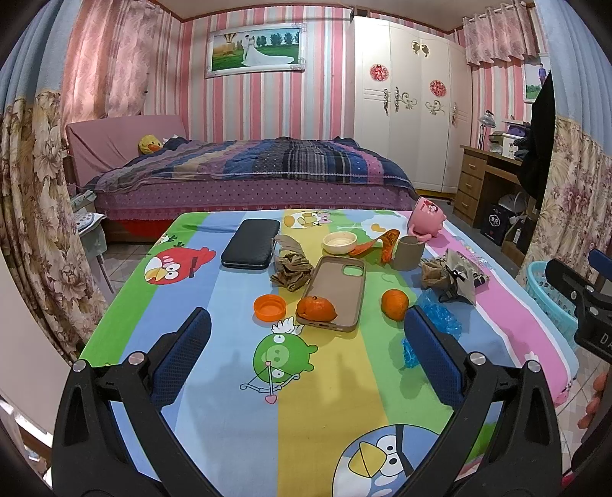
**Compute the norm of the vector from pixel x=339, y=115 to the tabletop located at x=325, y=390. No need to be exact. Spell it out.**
Three hundred fifteen centimetres

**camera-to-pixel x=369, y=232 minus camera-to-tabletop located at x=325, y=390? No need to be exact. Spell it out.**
Twenty-nine centimetres

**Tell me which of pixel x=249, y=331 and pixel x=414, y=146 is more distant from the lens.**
Pixel x=414, y=146

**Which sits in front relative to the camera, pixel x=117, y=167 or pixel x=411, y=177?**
Pixel x=117, y=167

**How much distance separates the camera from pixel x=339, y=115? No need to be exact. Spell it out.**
Two hundred seventy-four centimetres

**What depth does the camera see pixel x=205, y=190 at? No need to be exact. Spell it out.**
One hundred seventeen centimetres

